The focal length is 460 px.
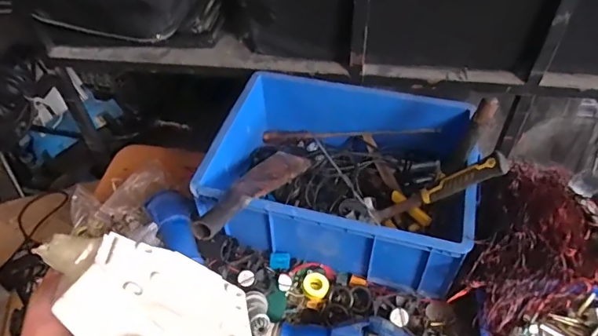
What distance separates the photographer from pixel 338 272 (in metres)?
0.870

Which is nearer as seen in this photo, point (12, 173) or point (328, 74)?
point (328, 74)

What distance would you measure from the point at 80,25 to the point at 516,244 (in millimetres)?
979

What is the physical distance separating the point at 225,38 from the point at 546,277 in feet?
2.738

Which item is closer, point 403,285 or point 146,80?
point 403,285

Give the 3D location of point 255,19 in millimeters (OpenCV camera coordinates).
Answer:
(-96, -329, 1022)

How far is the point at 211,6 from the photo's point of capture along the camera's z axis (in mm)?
1096

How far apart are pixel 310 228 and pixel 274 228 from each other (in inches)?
2.79

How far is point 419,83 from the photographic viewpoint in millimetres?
1017

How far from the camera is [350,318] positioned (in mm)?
797

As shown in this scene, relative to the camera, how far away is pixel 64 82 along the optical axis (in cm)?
116.4

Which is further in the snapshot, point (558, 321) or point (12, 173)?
point (12, 173)

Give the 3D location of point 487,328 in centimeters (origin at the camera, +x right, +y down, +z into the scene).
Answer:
(29.6, 25.2, 72.5)

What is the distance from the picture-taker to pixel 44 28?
1.058 metres

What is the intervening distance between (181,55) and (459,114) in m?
0.634

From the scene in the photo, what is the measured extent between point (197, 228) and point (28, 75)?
119.5 cm

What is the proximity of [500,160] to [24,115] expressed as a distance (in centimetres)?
142.2

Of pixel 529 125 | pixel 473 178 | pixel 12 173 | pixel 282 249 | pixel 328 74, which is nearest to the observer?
pixel 473 178

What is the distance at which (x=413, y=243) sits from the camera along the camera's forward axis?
0.742 meters

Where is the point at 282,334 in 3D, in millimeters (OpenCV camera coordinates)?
(-27, 277, 772)

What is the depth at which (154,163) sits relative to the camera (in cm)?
106.9

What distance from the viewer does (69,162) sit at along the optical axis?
5.046 ft

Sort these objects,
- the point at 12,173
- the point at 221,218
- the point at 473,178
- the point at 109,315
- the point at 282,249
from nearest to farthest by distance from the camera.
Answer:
the point at 109,315, the point at 221,218, the point at 473,178, the point at 282,249, the point at 12,173
